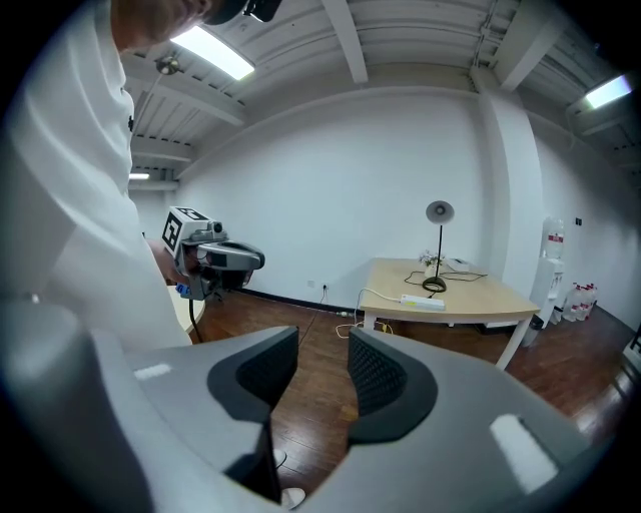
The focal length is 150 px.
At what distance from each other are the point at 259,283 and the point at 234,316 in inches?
24.77

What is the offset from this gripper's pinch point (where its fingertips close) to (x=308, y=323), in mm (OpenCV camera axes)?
(-140, 720, 1494)

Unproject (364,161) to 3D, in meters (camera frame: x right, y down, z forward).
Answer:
(0.423, -0.930, 1.359)

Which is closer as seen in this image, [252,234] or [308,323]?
[308,323]

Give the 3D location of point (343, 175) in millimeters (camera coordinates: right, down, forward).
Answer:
(218, -815, 1466)

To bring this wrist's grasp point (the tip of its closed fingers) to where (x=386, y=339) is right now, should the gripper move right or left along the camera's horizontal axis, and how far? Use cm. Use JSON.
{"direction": "right", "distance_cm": 4.7}

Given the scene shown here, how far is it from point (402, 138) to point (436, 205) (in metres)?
1.053

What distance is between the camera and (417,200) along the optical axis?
4.146 feet

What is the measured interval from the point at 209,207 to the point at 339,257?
98.33 inches

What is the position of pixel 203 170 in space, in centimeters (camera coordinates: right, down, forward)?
(-225.9, -159.1, 223.8)

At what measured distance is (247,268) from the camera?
0.216 m

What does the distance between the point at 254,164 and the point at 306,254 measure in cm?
144.9

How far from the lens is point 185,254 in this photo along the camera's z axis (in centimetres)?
19.2

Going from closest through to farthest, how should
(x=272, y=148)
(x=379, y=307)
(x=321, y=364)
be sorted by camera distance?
(x=379, y=307) → (x=321, y=364) → (x=272, y=148)

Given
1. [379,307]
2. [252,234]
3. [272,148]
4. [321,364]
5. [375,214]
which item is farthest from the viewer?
[252,234]

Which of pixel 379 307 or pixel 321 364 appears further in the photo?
pixel 321 364

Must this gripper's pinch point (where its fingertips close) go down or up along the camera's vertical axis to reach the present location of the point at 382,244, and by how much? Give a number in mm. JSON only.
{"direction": "up", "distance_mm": 144}

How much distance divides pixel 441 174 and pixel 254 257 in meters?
1.704

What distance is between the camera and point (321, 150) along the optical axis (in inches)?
58.30

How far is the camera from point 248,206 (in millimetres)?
1982

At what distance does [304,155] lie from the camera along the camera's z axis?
155.4 cm

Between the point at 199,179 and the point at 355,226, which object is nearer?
the point at 355,226

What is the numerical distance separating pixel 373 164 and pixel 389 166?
0.159 m

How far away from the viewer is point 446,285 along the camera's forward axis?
76.1 cm

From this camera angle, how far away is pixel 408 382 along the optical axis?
45 millimetres

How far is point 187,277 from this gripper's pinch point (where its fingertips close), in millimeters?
244

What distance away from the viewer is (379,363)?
7.0 centimetres
